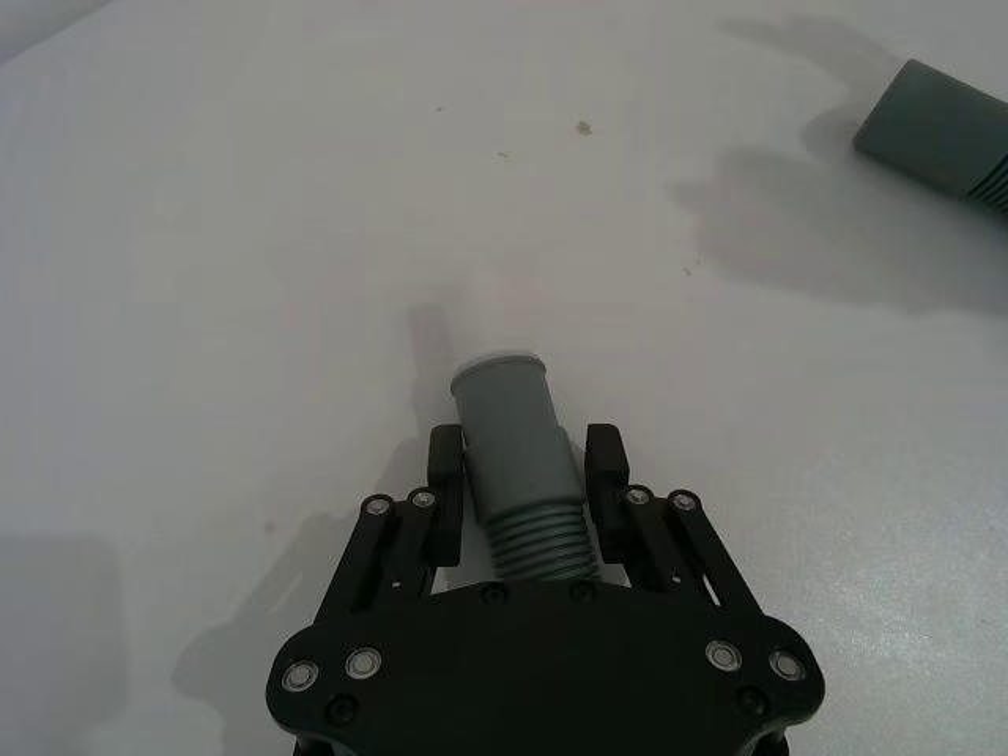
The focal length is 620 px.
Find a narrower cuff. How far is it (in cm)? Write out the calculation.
Position in the image: (507, 413)
Edges: (472, 480), (574, 460)
Apparent size = sqrt((574 - 472)^2 + (480 - 460)^2) = 104 px
True size ≈ 2.6 cm
Distance = focal length * true size / apparent size = 620 * 2.6 / 104 = 15.5 cm
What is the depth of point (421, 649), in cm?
9.7
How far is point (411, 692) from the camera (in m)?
0.092
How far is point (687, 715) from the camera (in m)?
0.088
